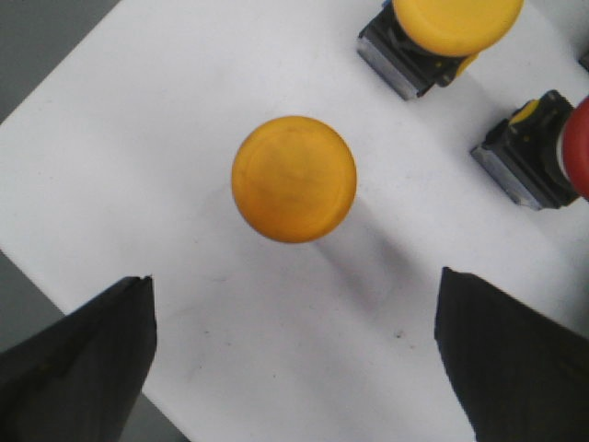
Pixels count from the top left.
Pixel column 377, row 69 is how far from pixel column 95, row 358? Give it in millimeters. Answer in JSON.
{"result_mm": 164}
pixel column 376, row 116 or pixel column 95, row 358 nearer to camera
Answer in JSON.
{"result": "pixel column 95, row 358"}
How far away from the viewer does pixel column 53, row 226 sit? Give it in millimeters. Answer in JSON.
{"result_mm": 211}
